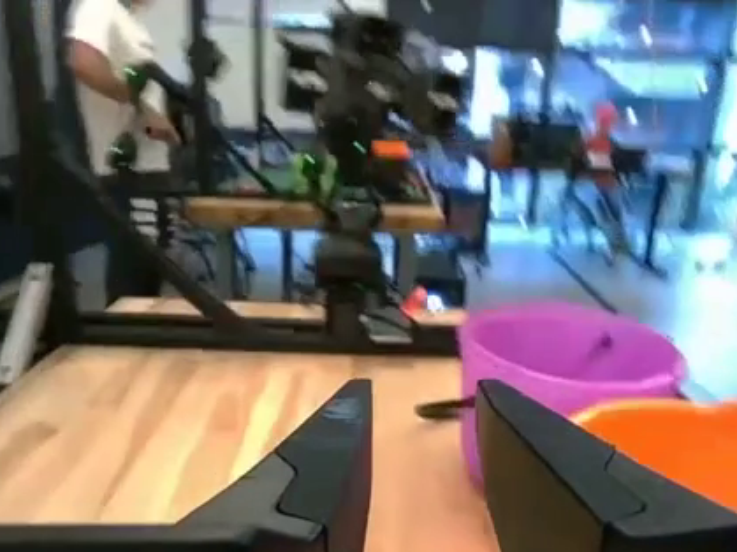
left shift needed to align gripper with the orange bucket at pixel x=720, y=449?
no
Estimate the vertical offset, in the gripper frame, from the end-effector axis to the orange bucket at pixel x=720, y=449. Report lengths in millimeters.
down 146 millimetres
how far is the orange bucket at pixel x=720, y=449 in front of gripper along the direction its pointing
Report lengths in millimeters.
approx. 203 millimetres
